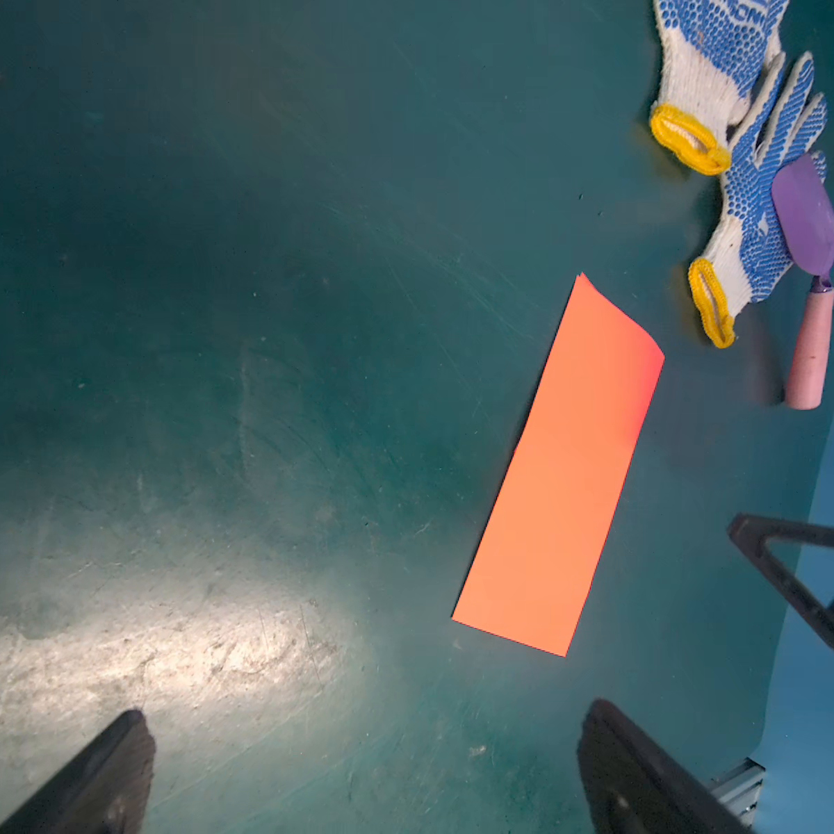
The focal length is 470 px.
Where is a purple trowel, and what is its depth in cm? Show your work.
Location: (803, 216)
Edges: (801, 156), (819, 403)
Size in pixels = sqrt((819 - 801)^2 + (403 - 156)^2) = 248 px
True size: about 20.1 cm
Depth = focal length * true size / size in pixels = 470 * 20.1 / 248 = 38.1 cm
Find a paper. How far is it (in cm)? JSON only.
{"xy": [562, 470], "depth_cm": 28.9}
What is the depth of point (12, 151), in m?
0.135
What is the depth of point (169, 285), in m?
0.161
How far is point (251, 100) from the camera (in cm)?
16.5
